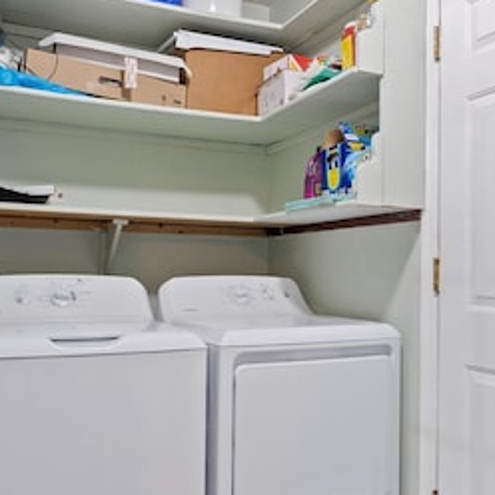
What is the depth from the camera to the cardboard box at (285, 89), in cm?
227.8
